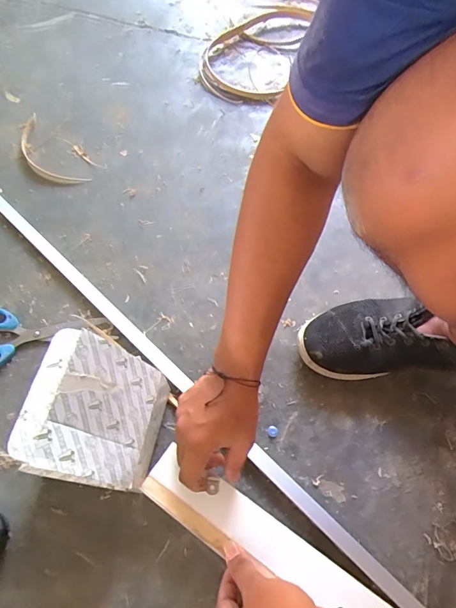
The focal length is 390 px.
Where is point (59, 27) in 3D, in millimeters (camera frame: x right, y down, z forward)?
(-381, -627, 876)

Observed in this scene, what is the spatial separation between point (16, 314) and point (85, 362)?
26.0cm

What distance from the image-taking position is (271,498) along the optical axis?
449 millimetres

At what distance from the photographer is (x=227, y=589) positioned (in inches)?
14.75

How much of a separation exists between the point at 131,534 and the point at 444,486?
371 mm

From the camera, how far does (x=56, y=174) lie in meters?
0.68

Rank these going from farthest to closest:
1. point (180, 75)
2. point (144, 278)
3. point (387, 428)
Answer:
point (180, 75)
point (144, 278)
point (387, 428)

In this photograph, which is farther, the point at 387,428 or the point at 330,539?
the point at 387,428

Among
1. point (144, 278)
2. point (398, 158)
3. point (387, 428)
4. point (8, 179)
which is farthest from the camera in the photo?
point (8, 179)

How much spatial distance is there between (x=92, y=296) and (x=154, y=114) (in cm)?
42.1

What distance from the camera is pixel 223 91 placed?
803mm

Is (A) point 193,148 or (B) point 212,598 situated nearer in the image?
(B) point 212,598

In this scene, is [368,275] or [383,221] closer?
[383,221]

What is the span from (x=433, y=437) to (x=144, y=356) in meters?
0.39

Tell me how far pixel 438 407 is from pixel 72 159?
70.5cm

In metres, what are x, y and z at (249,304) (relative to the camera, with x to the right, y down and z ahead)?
(0.021, 0.001, 0.371)

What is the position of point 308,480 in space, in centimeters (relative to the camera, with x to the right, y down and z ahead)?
(9.5, 21.0, 46.1)

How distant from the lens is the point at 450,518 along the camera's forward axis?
0.45 metres

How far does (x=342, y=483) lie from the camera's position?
46.0 cm

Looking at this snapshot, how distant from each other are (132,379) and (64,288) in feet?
0.79

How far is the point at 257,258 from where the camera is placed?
0.35 meters

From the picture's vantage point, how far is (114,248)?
0.61 metres

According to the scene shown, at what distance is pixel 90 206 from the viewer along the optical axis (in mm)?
642
